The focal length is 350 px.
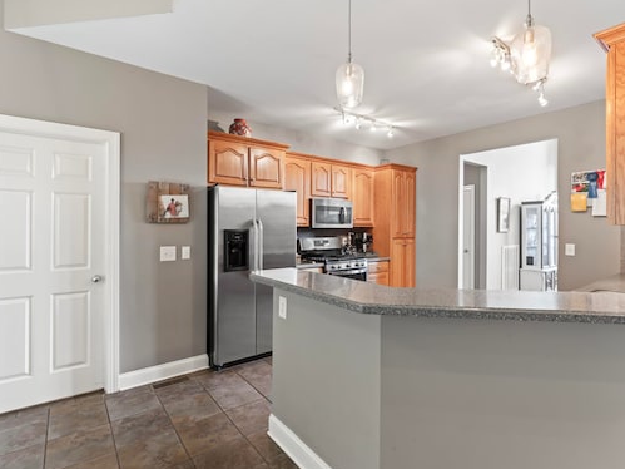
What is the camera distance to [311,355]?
1933mm

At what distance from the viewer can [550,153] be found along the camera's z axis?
6649 millimetres

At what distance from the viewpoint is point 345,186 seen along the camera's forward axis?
5221 mm

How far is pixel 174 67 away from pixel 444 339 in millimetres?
2920

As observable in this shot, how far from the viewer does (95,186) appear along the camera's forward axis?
2.84 metres

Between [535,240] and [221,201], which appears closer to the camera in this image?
[221,201]

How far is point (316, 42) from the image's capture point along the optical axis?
251cm

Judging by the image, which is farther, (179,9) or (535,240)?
(535,240)

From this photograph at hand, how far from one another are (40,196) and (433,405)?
295 cm

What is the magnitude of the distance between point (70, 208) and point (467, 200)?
5.34m

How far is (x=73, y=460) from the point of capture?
2067 millimetres

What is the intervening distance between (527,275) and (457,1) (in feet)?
18.2

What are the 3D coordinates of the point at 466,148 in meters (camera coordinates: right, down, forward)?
(2.12, -1.18, 4.77)

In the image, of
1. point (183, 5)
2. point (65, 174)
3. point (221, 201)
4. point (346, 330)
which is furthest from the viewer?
point (221, 201)

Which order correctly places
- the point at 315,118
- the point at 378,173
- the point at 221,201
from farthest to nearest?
the point at 378,173 → the point at 315,118 → the point at 221,201

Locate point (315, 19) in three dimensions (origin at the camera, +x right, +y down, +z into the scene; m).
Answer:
(0.02, -1.39, 2.22)

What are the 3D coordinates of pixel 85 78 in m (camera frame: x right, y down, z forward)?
(-1.76, -1.22, 2.71)

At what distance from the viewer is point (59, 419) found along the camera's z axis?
250cm

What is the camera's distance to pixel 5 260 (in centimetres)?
254

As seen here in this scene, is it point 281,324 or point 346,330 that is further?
point 281,324

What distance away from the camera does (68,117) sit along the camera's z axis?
265 centimetres

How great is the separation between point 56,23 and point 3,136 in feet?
2.86

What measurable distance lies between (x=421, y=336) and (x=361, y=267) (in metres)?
3.47
